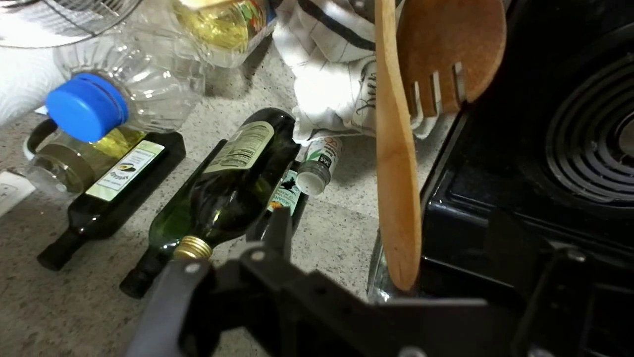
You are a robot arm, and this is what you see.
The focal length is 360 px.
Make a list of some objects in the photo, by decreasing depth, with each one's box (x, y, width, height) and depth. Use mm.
clear plastic bottle: [25, 127, 120, 72]; 511 mm
dark green glass bottle: [37, 132, 149, 139]; 505 mm
dark green glass bottle: [119, 140, 107, 158]; 462 mm
dark green glass bottle: [174, 108, 125, 150]; 428 mm
white paper towel roll: [0, 47, 64, 78]; 410 mm
white striped towel: [272, 0, 164, 145]; 398 mm
black stove: [421, 0, 213, 356]; 392 mm
clear plastic bottle: [161, 0, 114, 68]; 343 mm
clear plastic bottle: [46, 23, 160, 119]; 252 mm
wooden spatula: [397, 0, 109, 117]; 166 mm
wooden spatula: [375, 0, 47, 291]; 163 mm

